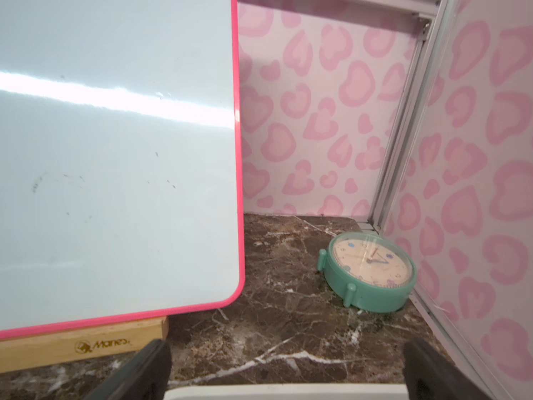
Q1. Quick one: depth of the wooden stand at column 100, row 337 in centimetres? Number only.
A1. 18.7

Q2. Does the wooden stand at column 100, row 337 lie left or right of the jaws?
A2. left

